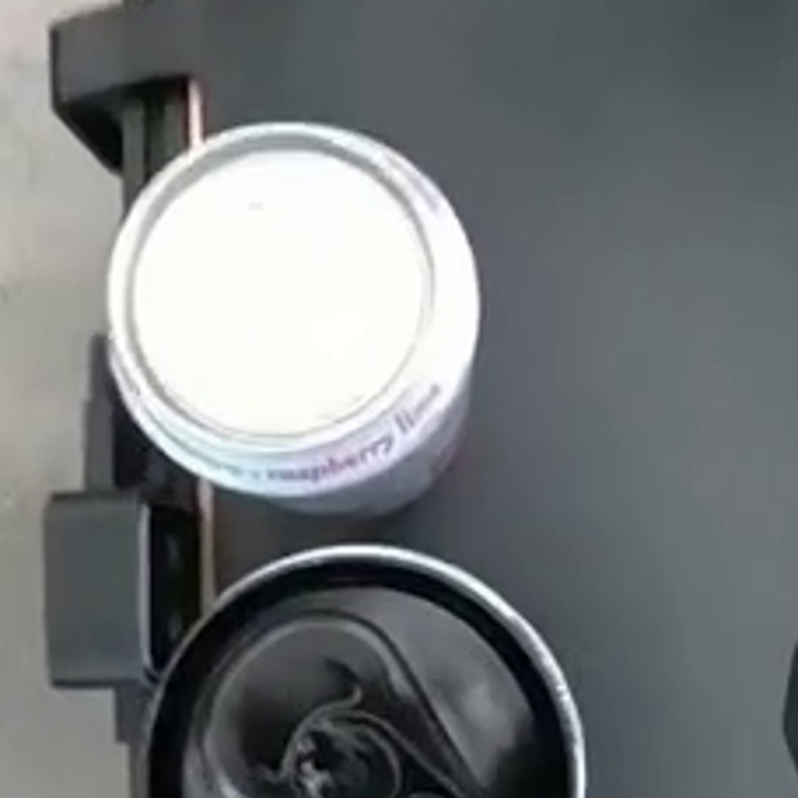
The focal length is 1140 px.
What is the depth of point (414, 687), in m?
0.14
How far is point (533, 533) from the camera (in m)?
0.29
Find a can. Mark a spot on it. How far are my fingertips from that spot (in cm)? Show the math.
Where the fingertips would meet: at (388, 670), depth ≈ 10.9 cm
Can: at (295, 274), depth ≈ 17.5 cm
Ahead = object depth − fingertip depth = 17.5 − 10.9 = 6.6 cm
Right of the fingertips ≈ -0.8 cm
Down from the fingertips ≈ -5.0 cm
Total distance = √(ahead² + right² + down²) = √(6.6² + (-0.8)² + (-5.0)²) = 8.3 cm
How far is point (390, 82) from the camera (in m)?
0.31
